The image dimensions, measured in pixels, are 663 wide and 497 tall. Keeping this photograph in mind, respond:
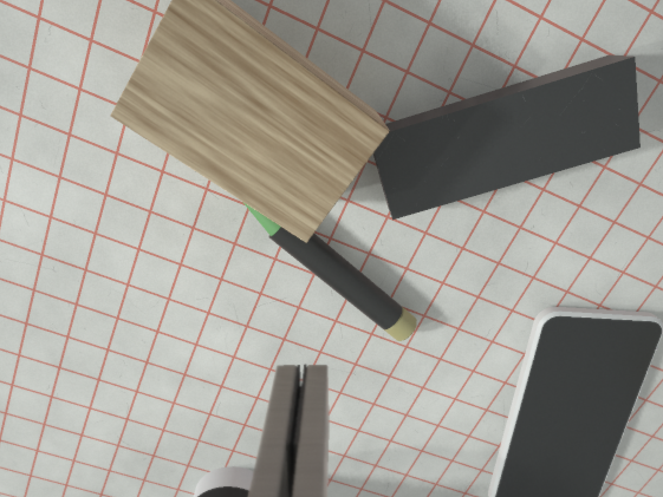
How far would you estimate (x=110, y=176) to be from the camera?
0.782ft

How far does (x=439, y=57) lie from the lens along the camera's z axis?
22.0 cm

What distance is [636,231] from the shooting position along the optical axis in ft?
0.825

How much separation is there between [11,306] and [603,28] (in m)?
0.309

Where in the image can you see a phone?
(572,406)

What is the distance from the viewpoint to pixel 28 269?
0.838ft

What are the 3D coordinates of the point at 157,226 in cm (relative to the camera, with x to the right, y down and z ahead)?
(-8.4, -1.1, 24.8)

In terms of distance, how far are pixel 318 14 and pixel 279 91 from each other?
6.2cm

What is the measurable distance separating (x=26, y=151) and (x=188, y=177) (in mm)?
72

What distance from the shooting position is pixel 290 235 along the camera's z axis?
0.234 m

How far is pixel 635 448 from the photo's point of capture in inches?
12.03

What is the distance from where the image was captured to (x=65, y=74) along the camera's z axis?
0.221 meters

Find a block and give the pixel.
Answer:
(248, 111)

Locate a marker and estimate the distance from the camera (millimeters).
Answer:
[343, 279], 243 millimeters

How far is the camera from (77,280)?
10.16 inches

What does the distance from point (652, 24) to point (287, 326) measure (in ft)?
0.715

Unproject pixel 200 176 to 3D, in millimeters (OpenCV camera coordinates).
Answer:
(-61, -33, 239)
